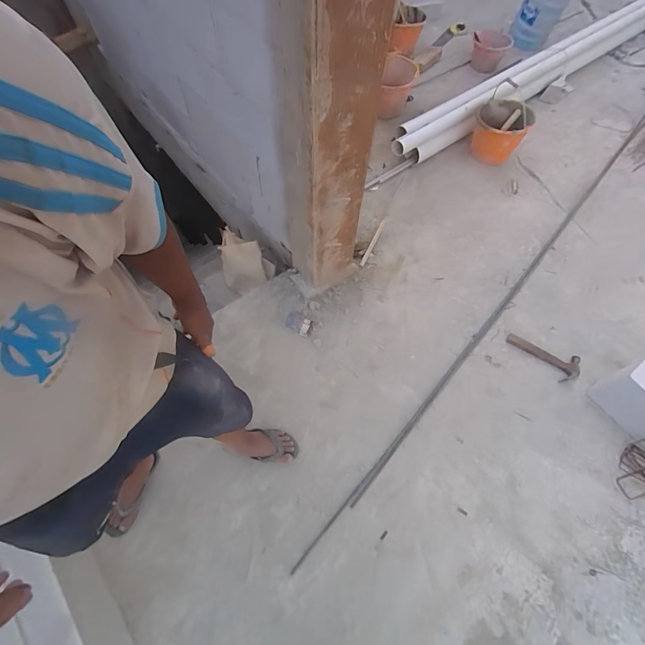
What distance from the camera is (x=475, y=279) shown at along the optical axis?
5.490 feet

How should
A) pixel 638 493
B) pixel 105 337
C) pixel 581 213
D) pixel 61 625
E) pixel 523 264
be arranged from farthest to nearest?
pixel 581 213
pixel 523 264
pixel 638 493
pixel 61 625
pixel 105 337

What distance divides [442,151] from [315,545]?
2.152 m

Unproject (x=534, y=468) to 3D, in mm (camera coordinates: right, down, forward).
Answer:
(752, 520, 1280)

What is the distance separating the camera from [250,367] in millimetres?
1435

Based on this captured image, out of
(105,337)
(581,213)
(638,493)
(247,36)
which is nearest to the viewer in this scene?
(105,337)

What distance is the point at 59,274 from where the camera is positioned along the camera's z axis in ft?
0.702

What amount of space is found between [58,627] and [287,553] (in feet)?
1.900

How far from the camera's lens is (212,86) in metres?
1.459

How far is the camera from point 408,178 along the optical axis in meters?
2.108

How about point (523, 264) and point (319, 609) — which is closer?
point (319, 609)

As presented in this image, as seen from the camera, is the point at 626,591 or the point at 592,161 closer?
the point at 626,591

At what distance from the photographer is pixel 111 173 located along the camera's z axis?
236mm

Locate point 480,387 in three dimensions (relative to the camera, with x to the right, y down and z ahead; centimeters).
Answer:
(62.2, 25.8, 141.8)

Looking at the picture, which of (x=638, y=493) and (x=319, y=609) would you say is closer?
(x=319, y=609)

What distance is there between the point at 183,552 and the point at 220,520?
0.442 feet

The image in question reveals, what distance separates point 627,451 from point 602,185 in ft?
5.114

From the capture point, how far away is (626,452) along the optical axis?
1.309 m

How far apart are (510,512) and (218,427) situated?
1032mm

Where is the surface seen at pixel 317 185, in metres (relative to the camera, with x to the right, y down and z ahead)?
(-0.016, -0.419, 1.101)

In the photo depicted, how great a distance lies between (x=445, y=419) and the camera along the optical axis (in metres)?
1.333

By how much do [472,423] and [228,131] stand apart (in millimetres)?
1566

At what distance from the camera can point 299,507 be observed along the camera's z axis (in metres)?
1.187
